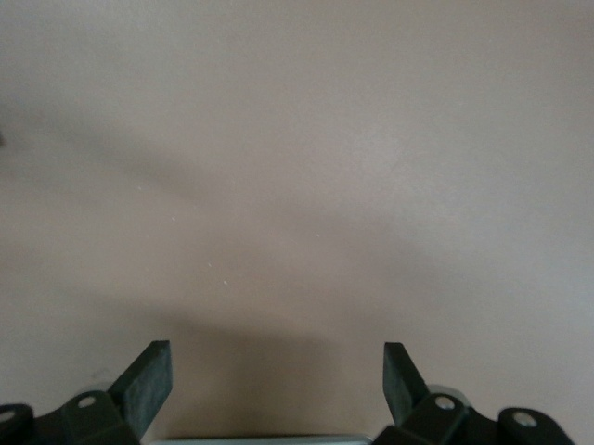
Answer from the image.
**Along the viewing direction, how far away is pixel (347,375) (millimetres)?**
Approximately 442 millimetres

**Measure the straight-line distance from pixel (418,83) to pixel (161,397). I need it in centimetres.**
Approximately 33.6 centimetres

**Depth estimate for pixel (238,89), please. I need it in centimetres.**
Approximately 32.4 centimetres

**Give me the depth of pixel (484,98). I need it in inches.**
Approximately 14.2 inches

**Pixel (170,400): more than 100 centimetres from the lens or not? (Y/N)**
N

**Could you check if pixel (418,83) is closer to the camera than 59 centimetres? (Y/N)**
Y

